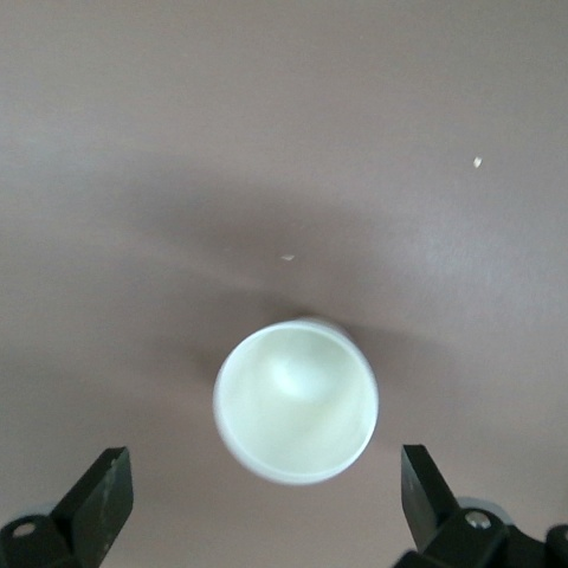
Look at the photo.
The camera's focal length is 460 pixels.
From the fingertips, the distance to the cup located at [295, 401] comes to 0.128 meters.
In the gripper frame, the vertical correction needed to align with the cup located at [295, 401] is 0.028 meters down.
